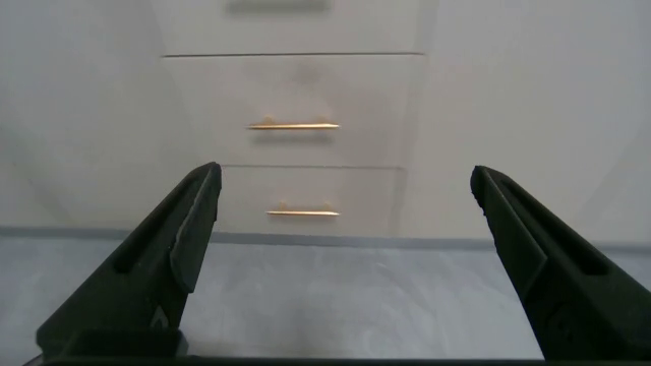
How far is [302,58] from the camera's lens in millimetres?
496

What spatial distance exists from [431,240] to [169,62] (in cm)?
70.3

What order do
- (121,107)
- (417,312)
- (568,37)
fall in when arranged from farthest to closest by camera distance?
(417,312) → (121,107) → (568,37)

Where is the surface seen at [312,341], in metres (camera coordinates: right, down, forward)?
(-0.025, 0.344, 0.717)

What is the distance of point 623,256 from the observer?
823mm

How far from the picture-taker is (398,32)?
46.4cm

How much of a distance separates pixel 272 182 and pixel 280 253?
25.8cm

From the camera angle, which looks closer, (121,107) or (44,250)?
(121,107)

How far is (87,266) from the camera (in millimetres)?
867

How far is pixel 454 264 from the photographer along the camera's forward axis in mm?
816

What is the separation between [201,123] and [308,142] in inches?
7.54

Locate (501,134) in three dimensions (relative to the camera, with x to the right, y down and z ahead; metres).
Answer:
(0.307, -0.081, 0.576)

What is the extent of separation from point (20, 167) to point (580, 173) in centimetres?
113.3

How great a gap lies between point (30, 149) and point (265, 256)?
1.787ft

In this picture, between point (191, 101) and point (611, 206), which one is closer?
point (191, 101)

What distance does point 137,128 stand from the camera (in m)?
0.608

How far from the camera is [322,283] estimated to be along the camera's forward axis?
80.4cm

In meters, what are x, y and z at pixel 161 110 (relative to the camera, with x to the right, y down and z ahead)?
(-0.282, -0.123, 0.576)

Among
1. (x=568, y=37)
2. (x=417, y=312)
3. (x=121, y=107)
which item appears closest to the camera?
(x=568, y=37)

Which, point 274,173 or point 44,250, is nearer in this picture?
point 274,173

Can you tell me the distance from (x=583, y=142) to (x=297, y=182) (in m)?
0.524

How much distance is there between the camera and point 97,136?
2.062ft

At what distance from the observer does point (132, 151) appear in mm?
650
